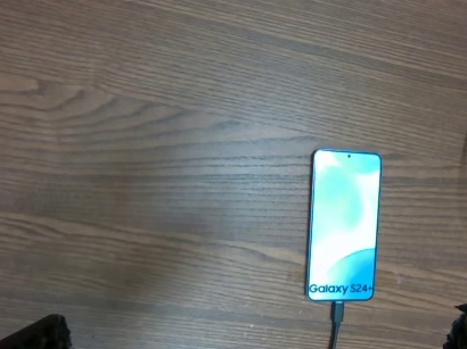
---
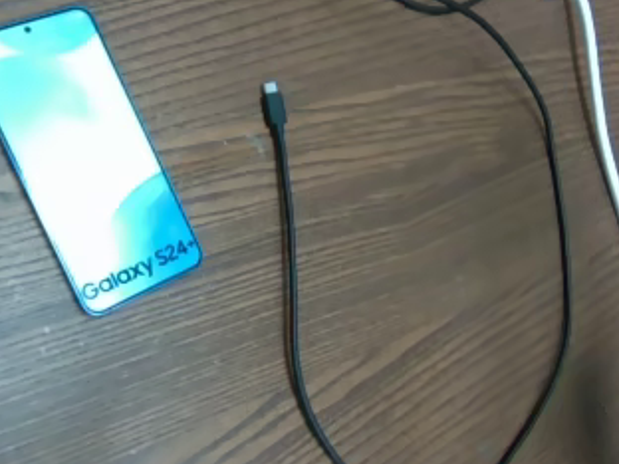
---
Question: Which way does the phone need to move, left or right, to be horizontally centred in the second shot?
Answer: right

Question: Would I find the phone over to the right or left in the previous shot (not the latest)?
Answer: right

